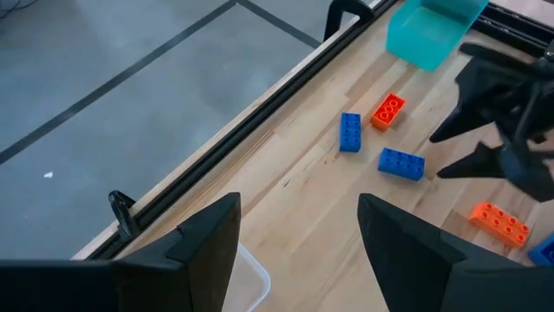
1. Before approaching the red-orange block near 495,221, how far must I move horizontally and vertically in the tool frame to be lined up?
right: 287 millimeters / down: 156 millimeters
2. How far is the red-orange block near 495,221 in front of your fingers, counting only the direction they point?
233 millimeters
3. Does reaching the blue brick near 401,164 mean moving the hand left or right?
right
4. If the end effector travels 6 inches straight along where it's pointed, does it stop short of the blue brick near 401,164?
yes
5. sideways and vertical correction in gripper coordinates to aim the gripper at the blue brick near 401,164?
right: 174 millimeters / down: 97 millimeters
